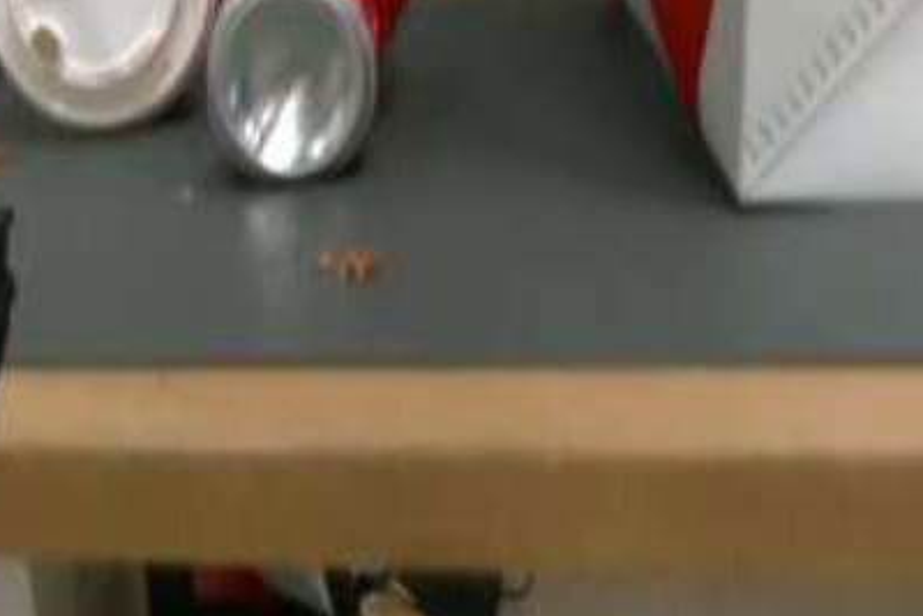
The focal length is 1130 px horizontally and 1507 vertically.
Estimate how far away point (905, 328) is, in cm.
25.1
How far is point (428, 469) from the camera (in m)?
0.23
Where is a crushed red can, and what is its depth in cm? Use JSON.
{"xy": [308, 19], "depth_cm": 35.8}
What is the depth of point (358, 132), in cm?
36.6
